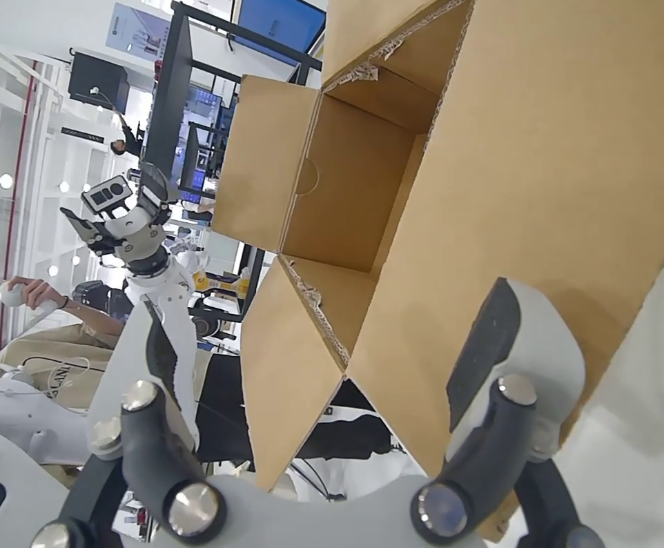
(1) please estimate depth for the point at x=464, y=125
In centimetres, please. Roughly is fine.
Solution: roughly 14 centimetres
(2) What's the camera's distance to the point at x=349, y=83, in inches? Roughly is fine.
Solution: roughly 15 inches
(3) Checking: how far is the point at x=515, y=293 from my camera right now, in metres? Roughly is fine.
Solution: roughly 0.09 metres
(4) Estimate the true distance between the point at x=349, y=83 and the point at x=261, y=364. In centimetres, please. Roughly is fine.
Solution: roughly 33 centimetres
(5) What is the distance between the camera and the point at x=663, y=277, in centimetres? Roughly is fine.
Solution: roughly 19 centimetres
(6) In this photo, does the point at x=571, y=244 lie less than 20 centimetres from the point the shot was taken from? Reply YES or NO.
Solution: YES
